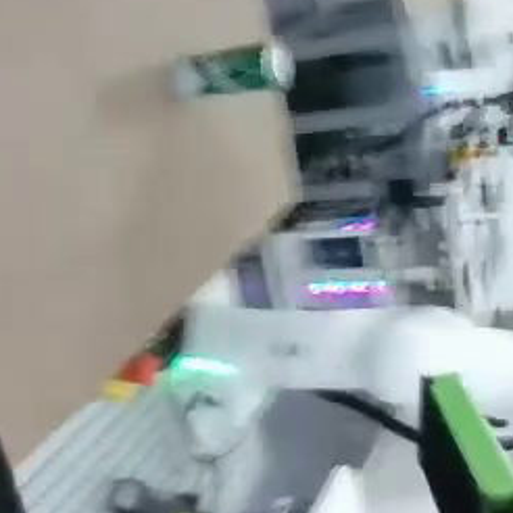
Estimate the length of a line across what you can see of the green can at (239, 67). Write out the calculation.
Actual size ≈ 14.1 cm
Endpoints: (173, 73), (293, 64)
Apparent size = sqrt((293 - 173)^2 + (73 - 64)^2) = 120 px
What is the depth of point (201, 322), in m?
1.080
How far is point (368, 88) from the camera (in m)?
2.891
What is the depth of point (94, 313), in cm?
72.5
